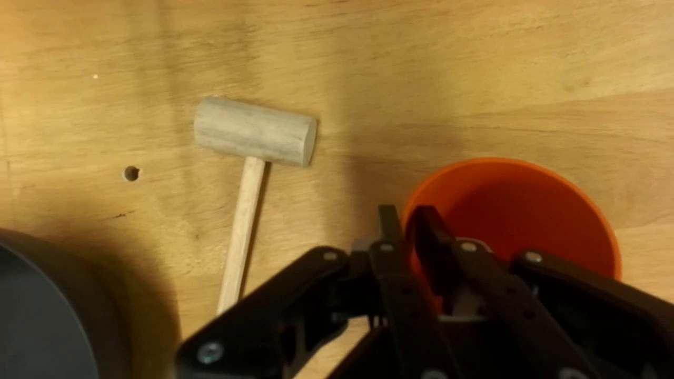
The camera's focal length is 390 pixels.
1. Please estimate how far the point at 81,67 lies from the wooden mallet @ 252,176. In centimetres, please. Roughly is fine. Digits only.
13
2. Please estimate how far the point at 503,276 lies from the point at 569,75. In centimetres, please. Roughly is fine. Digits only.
17
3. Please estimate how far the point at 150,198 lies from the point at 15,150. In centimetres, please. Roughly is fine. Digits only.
9
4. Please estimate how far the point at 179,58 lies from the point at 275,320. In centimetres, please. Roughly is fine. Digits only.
20
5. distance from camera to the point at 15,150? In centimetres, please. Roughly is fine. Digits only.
25
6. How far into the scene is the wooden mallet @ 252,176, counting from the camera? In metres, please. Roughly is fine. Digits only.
0.22
